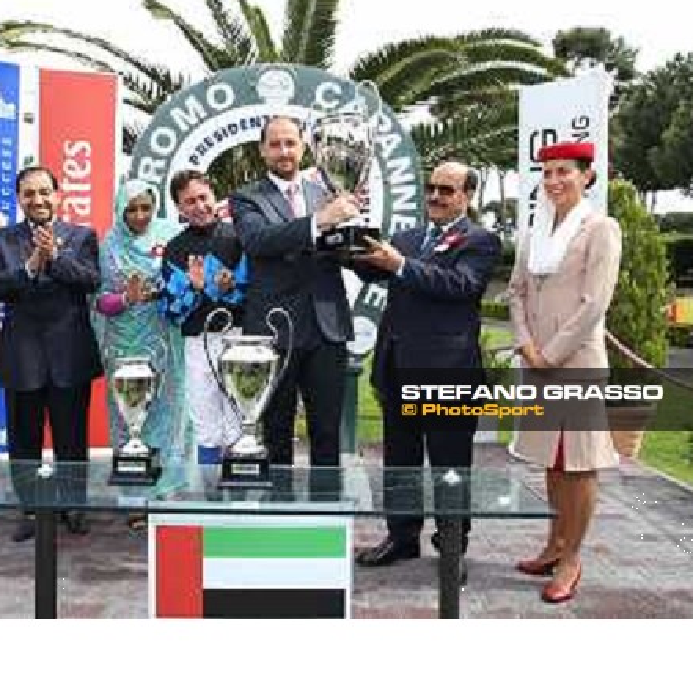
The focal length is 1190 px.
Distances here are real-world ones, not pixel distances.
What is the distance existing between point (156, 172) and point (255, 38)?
2.96m

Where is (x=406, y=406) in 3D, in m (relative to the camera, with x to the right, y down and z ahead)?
(0.18, 0.18, 3.61)

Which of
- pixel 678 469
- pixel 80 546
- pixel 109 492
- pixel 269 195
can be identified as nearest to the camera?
pixel 109 492

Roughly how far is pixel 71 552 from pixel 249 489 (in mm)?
1356

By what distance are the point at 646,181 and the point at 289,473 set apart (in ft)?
10.5

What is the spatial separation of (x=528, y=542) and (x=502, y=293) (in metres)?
1.07

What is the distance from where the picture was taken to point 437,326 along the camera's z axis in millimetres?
3500

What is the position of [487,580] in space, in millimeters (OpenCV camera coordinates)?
(437, 725, 3748)

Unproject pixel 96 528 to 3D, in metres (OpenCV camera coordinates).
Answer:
(-0.90, 0.66, 4.29)

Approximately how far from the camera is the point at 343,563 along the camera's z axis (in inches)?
108

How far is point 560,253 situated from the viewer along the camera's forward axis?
333cm

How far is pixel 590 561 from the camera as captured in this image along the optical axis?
398 cm

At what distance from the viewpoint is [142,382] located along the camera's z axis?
2.92 meters

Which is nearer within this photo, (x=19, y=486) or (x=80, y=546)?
(x=19, y=486)

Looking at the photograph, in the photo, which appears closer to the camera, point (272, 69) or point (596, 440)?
point (596, 440)

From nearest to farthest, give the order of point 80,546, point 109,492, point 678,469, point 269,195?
point 109,492, point 269,195, point 80,546, point 678,469

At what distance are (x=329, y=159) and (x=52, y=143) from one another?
2032 mm

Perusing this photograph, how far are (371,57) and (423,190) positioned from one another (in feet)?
8.82

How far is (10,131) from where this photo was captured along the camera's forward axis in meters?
4.63

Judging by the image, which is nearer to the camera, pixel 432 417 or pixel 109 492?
pixel 109 492

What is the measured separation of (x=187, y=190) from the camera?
12.1ft

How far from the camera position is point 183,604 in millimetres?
2766

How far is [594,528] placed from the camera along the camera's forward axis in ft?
14.6
